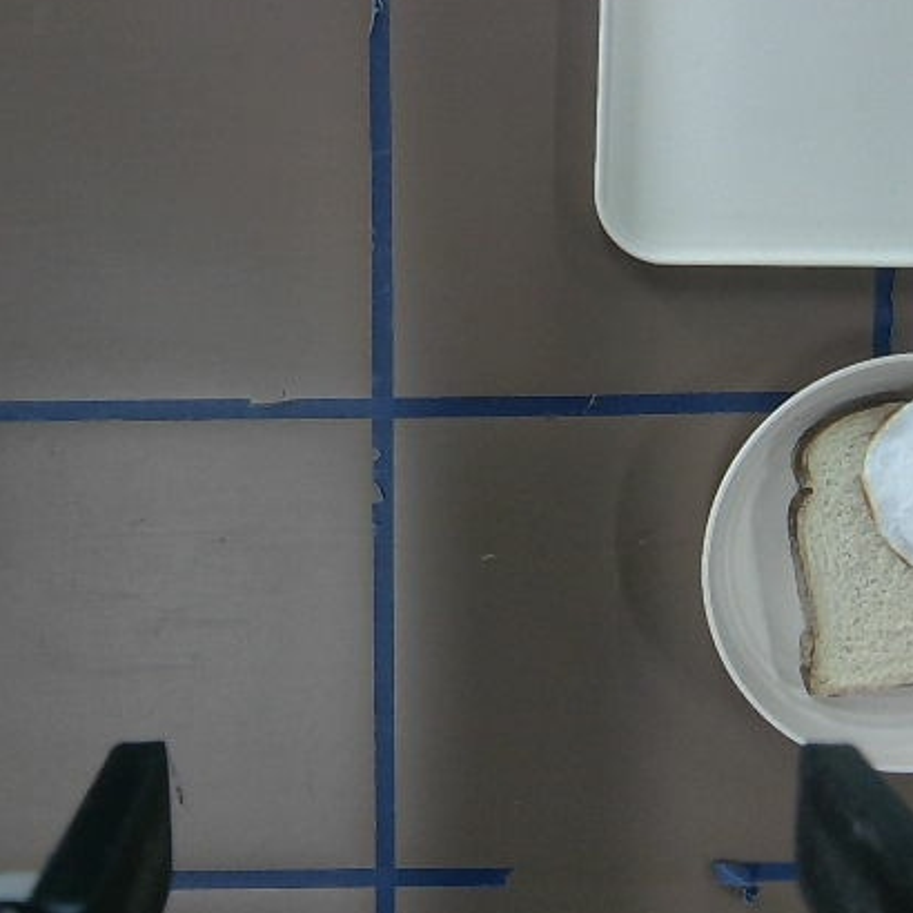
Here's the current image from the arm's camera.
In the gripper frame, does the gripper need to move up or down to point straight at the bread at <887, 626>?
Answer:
The gripper should go down.
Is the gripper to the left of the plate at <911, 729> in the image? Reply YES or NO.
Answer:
YES
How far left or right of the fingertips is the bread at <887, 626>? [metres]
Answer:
That's 0.217 metres to the right.
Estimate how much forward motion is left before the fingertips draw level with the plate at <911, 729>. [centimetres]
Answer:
About 32.4 centimetres, forward only.
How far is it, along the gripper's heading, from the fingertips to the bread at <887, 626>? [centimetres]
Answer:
The bread at <887, 626>: 32.0 centimetres.
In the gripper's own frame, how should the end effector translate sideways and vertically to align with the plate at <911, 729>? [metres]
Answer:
It's 0.233 metres to the right and 0.139 metres down in the gripper's frame.
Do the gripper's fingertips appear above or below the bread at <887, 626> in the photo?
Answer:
In the photo, the gripper's fingertips are below the bread at <887, 626>.
